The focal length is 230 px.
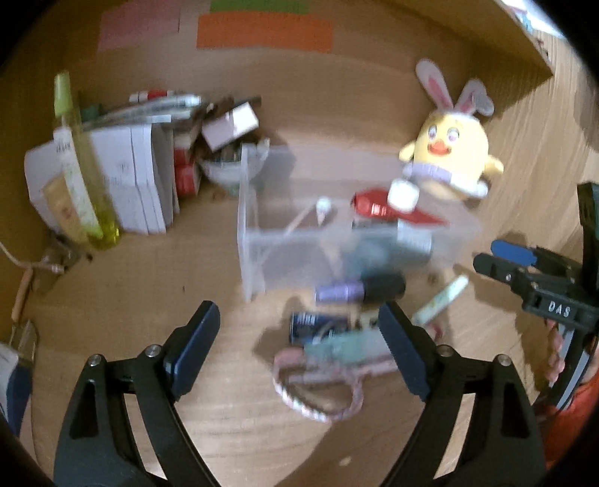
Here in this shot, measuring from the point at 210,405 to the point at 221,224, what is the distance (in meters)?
0.202

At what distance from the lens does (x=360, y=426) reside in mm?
125

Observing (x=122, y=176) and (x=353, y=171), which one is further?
(x=353, y=171)

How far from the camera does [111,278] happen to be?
0.611ft

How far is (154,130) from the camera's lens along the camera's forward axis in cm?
17.2

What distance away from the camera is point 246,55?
0.833ft

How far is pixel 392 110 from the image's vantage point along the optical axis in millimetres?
362

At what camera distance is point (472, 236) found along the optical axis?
0.681 ft

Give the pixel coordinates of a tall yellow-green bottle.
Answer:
[80, 165]

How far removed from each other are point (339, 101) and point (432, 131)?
17.5 centimetres

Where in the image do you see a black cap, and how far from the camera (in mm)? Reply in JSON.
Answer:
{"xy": [385, 288], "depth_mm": 197}

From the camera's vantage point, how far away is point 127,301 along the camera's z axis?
0.567ft

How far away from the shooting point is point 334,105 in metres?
0.341

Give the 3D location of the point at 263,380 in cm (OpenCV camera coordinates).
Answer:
(-2.7, 10.2, 14.8)

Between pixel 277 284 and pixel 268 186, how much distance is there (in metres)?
0.152

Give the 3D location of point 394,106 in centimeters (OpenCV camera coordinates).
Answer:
(18.2, -26.0, 35.6)

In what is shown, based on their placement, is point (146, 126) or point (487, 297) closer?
point (146, 126)

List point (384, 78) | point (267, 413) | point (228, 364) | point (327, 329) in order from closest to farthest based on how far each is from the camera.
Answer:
point (267, 413)
point (228, 364)
point (327, 329)
point (384, 78)

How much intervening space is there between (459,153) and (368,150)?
181 millimetres
